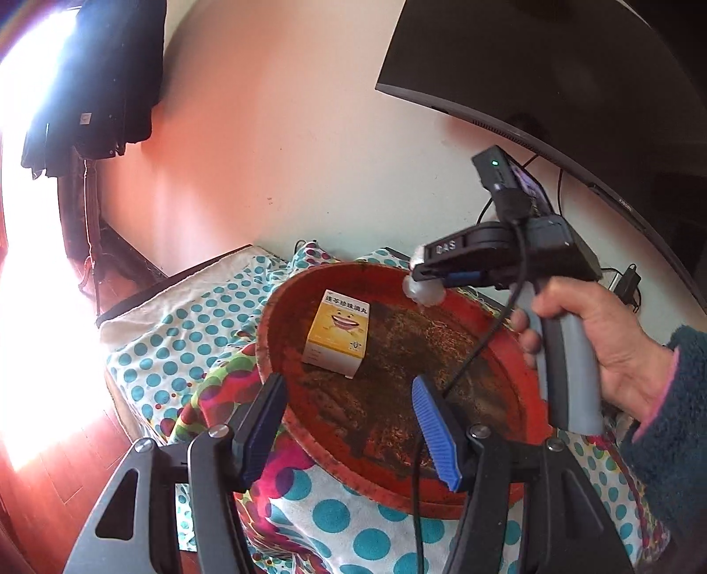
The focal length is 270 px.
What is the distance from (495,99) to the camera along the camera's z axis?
11.26 inches

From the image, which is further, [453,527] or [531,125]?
[531,125]

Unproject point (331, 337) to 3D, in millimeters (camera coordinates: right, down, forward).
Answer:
(-16, 29, 239)

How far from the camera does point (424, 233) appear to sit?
0.539 meters

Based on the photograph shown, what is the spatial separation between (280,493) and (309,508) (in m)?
0.021

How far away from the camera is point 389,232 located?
570mm

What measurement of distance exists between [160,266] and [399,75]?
4.083 ft

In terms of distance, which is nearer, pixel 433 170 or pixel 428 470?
pixel 428 470

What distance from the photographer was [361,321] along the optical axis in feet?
0.892

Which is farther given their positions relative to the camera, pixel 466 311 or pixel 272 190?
pixel 272 190

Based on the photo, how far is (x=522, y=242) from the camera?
141mm

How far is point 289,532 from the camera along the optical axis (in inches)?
5.88

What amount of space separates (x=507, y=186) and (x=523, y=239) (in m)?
0.047

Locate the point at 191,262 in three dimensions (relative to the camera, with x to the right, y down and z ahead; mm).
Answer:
(-615, -165, 923)

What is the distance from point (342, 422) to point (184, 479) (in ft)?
0.513

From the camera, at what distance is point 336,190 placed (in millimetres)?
579

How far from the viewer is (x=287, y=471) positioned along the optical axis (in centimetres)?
15.6

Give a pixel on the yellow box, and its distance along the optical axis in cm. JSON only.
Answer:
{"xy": [337, 331], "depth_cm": 24.8}
